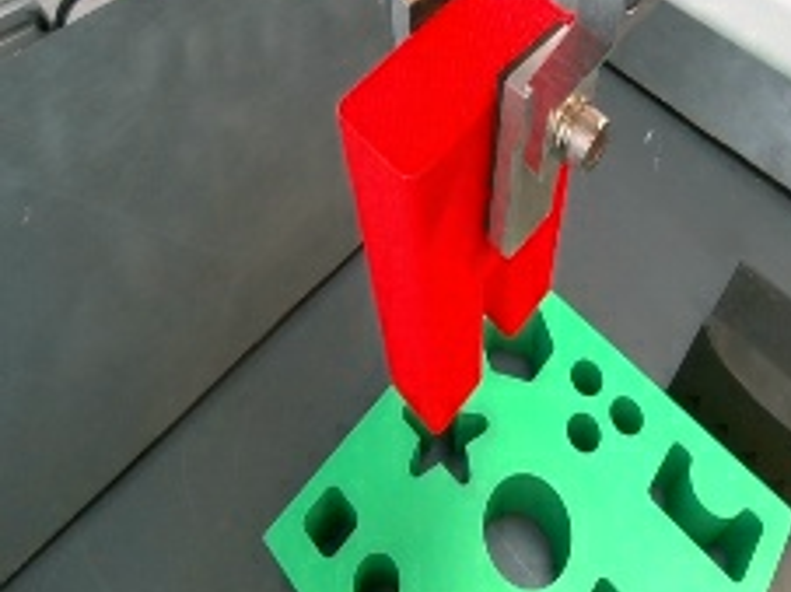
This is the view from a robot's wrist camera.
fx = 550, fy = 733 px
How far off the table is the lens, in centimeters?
36.9
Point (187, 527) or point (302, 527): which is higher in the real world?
point (302, 527)
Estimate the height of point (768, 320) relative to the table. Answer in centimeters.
2.3
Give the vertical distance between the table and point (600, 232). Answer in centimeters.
0.0
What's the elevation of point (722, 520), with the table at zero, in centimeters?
4.4
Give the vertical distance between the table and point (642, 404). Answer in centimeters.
4.8
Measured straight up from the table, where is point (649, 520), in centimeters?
4.8
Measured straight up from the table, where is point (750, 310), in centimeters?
2.3
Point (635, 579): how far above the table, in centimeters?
4.8
